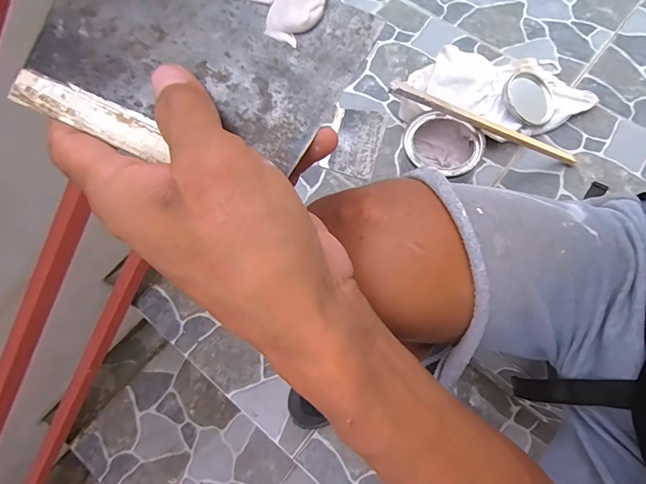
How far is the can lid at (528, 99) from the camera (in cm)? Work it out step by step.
Edges: (528, 72), (528, 127)
Physical size ≈ 9.0 cm
Size in the image = 127 − 72 = 55 px
Focal length ≈ 390 px
Distance from the camera = focal length × physical size ÷ size in the image = 390 × 9.0 ÷ 55 = 63.8 cm
